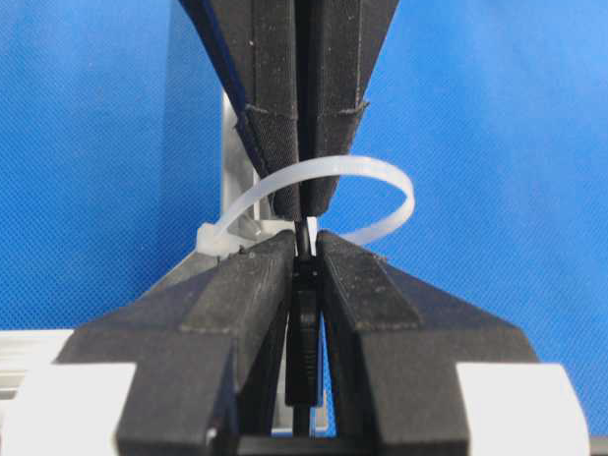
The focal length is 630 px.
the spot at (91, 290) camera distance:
201 millimeters
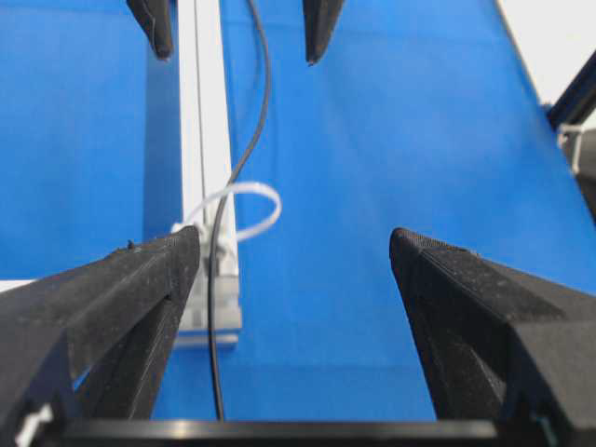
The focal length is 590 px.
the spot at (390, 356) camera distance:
336 millimeters
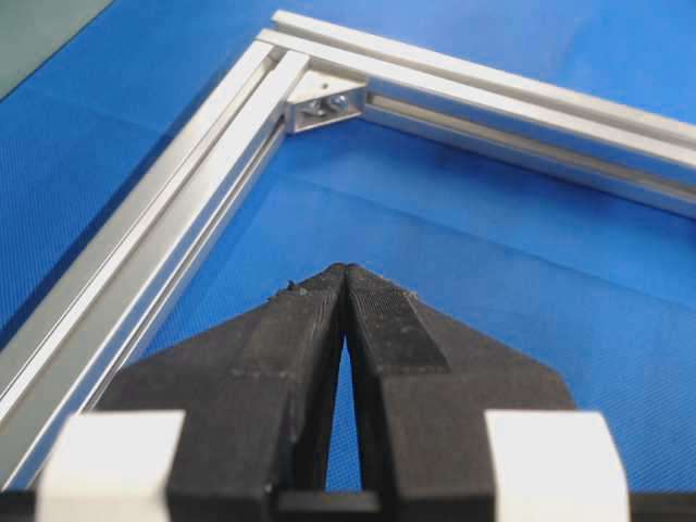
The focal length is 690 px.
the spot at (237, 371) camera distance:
79 millimeters
